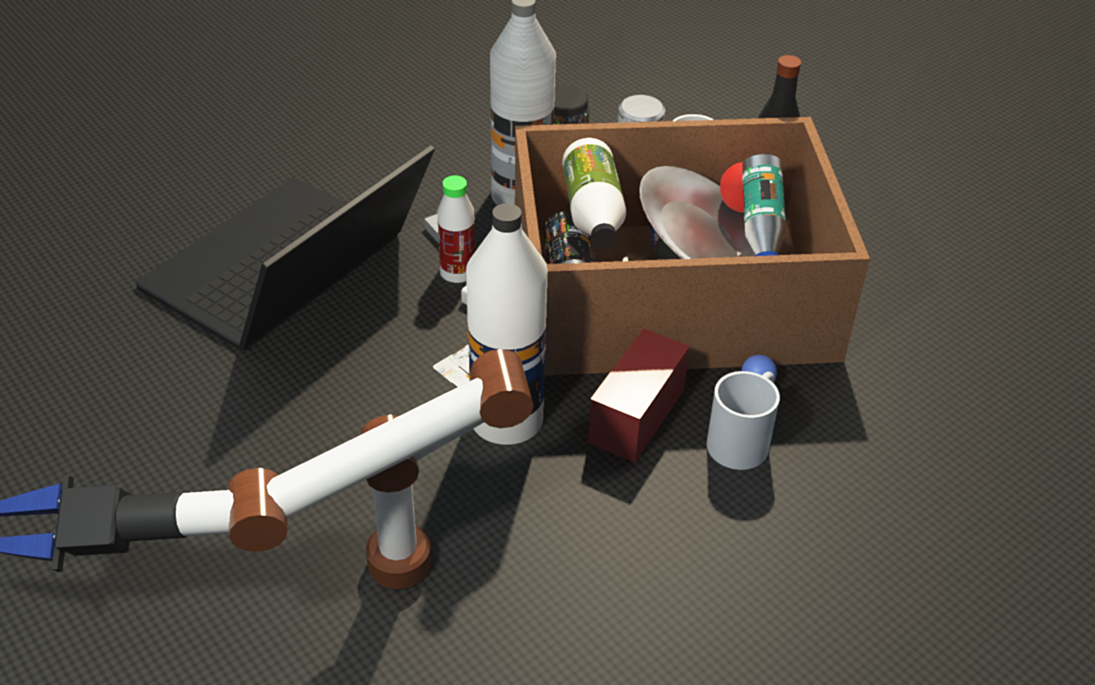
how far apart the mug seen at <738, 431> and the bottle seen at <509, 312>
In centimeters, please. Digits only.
30

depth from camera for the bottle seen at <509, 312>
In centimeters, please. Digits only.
139

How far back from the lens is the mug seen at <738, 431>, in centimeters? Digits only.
147

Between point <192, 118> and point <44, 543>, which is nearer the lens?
point <44, 543>

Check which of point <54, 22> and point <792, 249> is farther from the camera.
point <54, 22>

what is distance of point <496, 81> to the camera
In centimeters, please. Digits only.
173

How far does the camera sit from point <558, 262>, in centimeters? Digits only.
158

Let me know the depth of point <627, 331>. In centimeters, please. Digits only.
158

